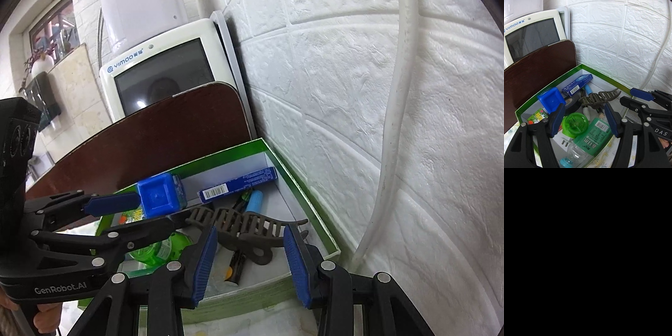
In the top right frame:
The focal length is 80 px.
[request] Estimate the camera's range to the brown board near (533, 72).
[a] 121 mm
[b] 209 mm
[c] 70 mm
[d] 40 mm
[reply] [b] 209 mm
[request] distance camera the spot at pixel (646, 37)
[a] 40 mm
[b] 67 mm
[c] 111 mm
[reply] [c] 111 mm
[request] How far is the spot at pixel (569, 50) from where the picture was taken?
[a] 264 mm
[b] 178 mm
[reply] [a] 264 mm
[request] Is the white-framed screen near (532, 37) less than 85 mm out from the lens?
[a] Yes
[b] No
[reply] [b] No
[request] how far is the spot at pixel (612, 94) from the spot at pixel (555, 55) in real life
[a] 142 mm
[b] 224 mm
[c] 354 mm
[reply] [b] 224 mm
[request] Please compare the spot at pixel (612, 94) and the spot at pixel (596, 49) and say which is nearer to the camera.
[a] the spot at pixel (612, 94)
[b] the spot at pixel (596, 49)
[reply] [b] the spot at pixel (596, 49)
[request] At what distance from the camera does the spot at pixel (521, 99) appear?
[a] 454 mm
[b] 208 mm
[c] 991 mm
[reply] [b] 208 mm
